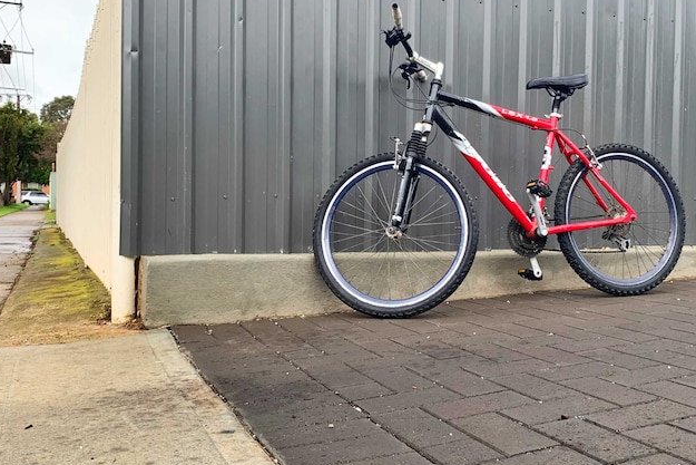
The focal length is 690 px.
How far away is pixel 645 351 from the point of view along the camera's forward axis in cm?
300

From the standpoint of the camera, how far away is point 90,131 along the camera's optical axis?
773 cm

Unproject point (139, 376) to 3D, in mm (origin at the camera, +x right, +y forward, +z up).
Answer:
(-884, 3023, -610)

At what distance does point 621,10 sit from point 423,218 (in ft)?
7.06

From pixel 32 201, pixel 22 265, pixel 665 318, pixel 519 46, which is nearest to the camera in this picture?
pixel 665 318

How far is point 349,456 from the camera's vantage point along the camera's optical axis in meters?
2.07

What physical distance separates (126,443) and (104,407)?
1.35ft

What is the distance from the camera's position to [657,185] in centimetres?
461

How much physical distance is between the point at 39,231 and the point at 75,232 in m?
6.96

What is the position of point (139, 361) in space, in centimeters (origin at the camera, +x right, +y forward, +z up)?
(-95, 325, -59)

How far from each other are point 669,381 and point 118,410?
2.06 meters

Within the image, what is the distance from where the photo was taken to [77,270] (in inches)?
293

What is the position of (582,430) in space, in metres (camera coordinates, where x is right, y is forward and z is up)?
(0.74, 2.14, -0.62)

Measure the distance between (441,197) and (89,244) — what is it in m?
4.37

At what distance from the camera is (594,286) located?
14.1 feet

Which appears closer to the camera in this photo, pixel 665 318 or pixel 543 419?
pixel 543 419

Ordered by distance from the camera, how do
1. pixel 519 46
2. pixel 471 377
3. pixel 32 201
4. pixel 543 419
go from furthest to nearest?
pixel 32 201, pixel 519 46, pixel 471 377, pixel 543 419

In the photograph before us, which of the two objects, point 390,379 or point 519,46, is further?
point 519,46

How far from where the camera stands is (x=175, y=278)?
3.92 m

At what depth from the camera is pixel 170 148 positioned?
397 cm

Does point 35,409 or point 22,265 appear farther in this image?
point 22,265

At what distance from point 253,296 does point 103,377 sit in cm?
116

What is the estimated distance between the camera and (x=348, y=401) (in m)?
2.55
